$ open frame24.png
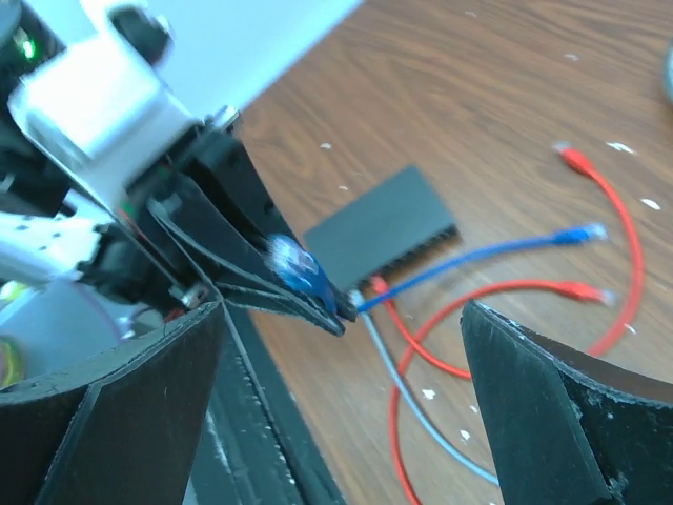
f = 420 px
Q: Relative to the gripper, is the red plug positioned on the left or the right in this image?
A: right
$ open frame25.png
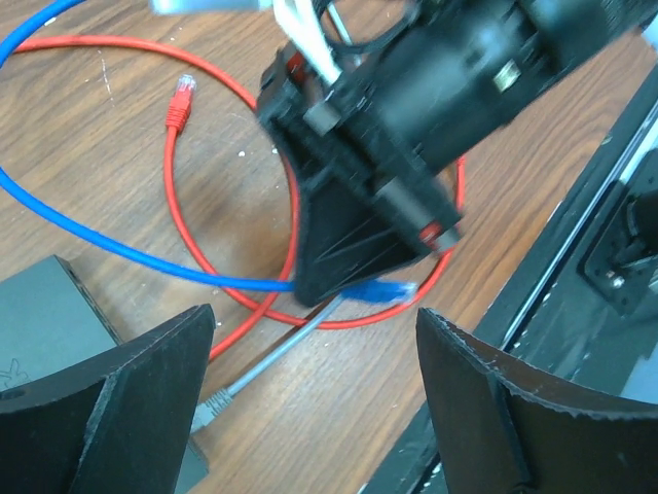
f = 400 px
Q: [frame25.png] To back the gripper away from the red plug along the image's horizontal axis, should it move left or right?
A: right
